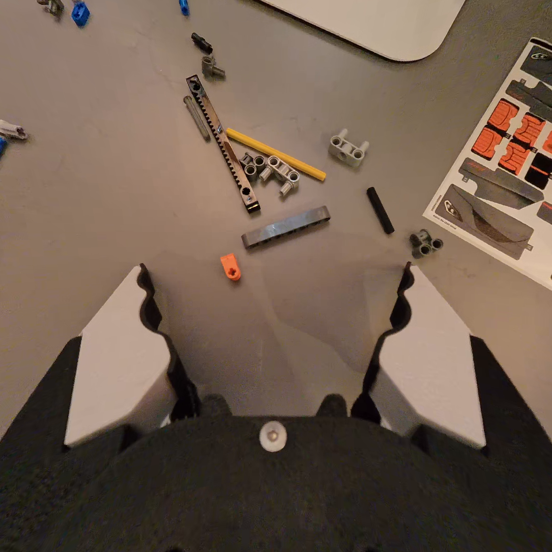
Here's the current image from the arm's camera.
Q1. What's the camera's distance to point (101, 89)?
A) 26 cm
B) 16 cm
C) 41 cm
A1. B)

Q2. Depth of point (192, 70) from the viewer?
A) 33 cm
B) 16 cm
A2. B)

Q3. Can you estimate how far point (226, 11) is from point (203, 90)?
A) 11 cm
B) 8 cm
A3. B)

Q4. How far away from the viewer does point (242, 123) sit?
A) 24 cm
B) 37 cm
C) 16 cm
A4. C)

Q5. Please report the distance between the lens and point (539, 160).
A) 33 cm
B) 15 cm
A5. B)

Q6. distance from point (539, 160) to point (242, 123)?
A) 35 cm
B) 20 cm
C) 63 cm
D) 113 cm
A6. B)

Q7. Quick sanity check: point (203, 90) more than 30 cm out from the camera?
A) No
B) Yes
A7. A)

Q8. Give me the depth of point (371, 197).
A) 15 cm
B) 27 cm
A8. A)

